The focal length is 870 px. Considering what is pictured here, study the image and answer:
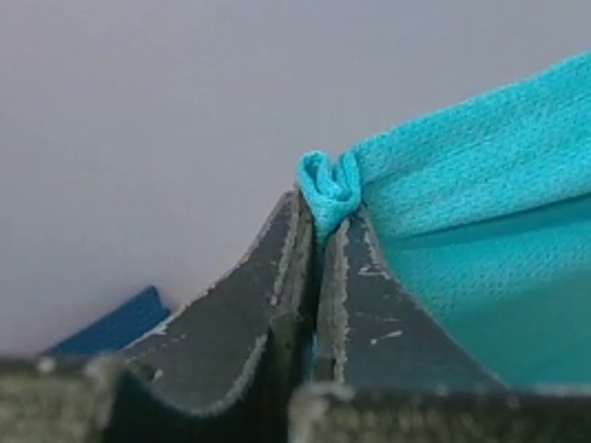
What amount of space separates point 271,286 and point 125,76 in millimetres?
449

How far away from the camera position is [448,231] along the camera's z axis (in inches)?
6.10

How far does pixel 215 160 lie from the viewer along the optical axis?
1.986 ft

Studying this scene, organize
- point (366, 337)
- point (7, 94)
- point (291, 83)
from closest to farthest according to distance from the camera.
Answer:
point (366, 337)
point (7, 94)
point (291, 83)

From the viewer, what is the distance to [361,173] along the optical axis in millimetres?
150

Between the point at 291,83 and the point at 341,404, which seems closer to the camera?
the point at 341,404

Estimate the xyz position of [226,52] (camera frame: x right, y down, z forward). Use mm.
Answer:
(-42, -106, 538)

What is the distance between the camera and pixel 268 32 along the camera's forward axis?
1.760ft

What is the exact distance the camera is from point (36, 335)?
0.68 metres

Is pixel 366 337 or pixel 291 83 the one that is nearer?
pixel 366 337

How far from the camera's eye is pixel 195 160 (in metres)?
0.60

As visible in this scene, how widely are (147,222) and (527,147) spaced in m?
0.49

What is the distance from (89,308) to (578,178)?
0.57 metres

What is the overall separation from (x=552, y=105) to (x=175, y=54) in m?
0.40

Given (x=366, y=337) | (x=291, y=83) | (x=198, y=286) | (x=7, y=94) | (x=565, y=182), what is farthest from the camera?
(x=198, y=286)

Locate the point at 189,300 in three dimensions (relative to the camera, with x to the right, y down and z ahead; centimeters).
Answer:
(-8.3, 6.0, 70.7)

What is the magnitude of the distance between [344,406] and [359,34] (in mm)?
544

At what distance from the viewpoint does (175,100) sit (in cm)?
55.4

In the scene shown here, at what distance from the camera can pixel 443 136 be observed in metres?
0.16

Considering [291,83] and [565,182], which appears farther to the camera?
[291,83]

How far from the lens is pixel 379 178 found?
0.501ft

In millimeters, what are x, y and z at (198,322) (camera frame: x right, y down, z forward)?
(-10, 10, 92)

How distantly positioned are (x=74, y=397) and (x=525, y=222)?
0.437ft
